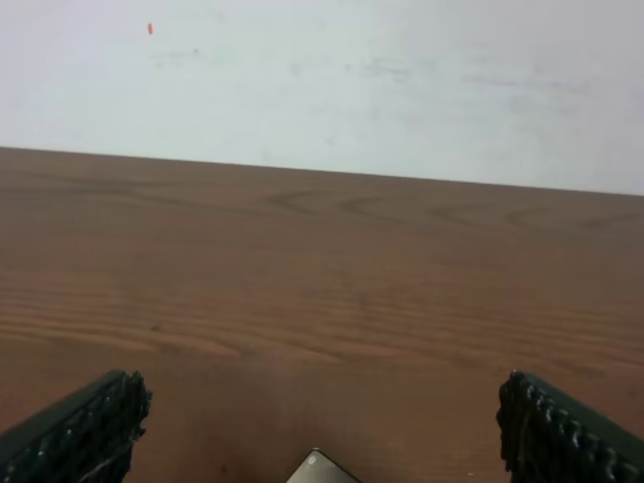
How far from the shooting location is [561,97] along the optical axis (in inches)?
22.34

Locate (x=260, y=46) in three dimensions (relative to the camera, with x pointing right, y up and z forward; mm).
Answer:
(-75, 240, 534)

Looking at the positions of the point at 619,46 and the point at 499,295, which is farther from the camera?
the point at 619,46

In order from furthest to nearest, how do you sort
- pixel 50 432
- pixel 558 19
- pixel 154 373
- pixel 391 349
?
pixel 558 19 > pixel 391 349 > pixel 154 373 > pixel 50 432

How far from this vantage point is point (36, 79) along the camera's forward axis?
55.3cm

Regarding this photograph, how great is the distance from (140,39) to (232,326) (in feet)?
1.29

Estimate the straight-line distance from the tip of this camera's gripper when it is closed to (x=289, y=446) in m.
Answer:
0.19

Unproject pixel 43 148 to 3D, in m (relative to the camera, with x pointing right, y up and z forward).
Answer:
(-0.385, 0.129, 0.600)

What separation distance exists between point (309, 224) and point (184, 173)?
198 millimetres

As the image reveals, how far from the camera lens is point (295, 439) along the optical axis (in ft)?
0.86

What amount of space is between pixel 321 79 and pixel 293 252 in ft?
0.82

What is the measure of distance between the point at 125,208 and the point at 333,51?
12.22 inches

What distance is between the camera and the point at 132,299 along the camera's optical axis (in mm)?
358

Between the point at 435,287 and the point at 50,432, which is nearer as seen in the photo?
the point at 50,432

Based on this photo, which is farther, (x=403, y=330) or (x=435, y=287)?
(x=435, y=287)

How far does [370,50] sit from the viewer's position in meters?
0.54

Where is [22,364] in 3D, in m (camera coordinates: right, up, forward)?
(-0.204, -0.083, 0.294)

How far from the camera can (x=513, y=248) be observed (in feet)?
1.57

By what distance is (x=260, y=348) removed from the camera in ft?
1.06

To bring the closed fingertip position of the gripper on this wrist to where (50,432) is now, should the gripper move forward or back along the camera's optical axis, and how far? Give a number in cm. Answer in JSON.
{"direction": "back", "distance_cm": 2.8}

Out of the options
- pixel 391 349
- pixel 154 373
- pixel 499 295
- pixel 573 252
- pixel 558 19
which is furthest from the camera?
pixel 558 19

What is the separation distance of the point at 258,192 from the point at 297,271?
170mm

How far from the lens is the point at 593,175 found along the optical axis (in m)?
0.62

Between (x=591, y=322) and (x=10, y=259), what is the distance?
0.52 metres

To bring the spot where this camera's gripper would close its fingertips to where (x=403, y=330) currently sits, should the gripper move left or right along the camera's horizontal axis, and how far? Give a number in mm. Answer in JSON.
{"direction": "right", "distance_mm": 66}

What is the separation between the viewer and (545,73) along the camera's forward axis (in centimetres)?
55.2

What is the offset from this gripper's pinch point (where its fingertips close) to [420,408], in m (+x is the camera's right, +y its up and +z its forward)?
(0.066, -0.078, 0.195)
